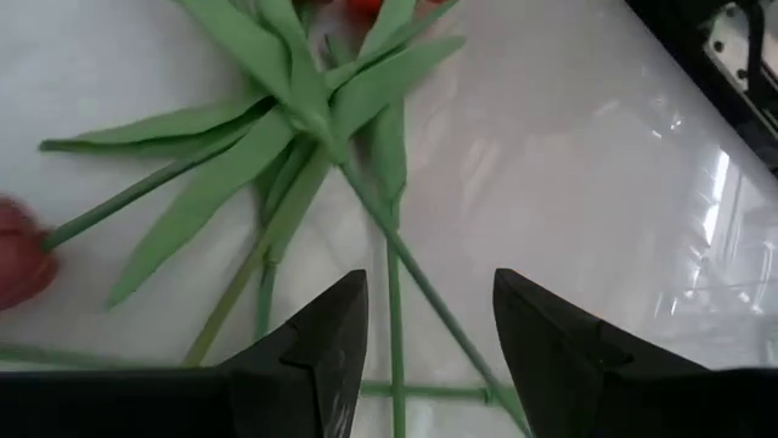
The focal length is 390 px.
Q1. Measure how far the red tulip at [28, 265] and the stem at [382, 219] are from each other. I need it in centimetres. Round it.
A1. About 12 centimetres, straight-line.

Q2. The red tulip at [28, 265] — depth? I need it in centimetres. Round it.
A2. I'd say 11 centimetres.

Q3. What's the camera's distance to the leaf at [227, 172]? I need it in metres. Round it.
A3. Estimated at 0.14 metres.

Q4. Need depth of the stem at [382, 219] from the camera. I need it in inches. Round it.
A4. 7 inches from the camera.

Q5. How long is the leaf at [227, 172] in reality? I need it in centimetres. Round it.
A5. Estimated 8 centimetres.

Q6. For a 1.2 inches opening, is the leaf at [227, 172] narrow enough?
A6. Yes

